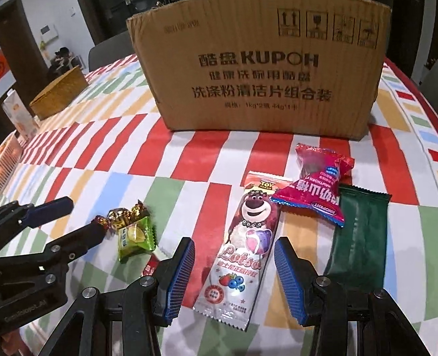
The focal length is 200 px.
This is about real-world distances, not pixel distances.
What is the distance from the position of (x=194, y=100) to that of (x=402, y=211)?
0.769 feet

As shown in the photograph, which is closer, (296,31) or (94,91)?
(296,31)

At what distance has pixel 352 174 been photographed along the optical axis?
166mm

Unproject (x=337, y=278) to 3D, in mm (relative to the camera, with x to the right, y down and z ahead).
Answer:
(81, 69, 111)

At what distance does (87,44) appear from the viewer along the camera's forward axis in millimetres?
1376

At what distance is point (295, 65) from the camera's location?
14.3 centimetres

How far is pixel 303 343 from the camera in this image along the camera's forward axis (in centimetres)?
9.5

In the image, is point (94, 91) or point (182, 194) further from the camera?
point (94, 91)

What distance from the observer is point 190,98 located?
20.2 cm

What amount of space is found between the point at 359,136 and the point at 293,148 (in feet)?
0.257

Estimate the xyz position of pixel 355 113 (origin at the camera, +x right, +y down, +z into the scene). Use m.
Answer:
(0.132, -0.065, 0.161)

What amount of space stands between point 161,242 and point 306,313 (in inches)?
5.26

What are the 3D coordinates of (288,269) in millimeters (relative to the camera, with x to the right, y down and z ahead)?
(33, 45, 88)

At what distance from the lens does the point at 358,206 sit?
0.444ft

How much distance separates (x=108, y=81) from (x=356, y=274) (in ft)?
2.257

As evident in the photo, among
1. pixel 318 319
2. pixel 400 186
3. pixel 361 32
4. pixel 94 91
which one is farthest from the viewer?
pixel 94 91

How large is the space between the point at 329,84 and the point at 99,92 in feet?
1.802

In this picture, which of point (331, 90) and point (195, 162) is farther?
point (195, 162)

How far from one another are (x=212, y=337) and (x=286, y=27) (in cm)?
23.2

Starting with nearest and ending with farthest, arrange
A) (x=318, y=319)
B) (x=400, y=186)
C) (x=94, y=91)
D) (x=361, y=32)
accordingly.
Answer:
1. (x=318, y=319)
2. (x=361, y=32)
3. (x=400, y=186)
4. (x=94, y=91)

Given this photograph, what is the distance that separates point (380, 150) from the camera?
17.3 centimetres

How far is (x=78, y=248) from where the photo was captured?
0.112m

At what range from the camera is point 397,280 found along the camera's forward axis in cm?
9.8
